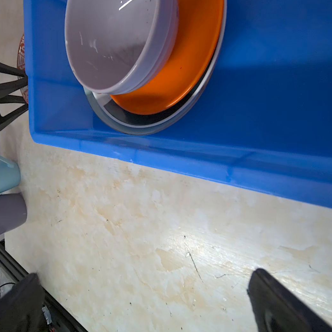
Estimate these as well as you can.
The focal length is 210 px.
Sideways adjustment for the lavender bowl at pixel (113, 34)? No need to be exact.
31 mm left
left/right + up/down from the gripper axis to the bin at pixel (312, 77)
No need to be exact.
139 mm right and 65 mm up
Distance the end effector must still advance to come level with the orange plate at pixel (193, 54)? No need to be exact.
150 mm
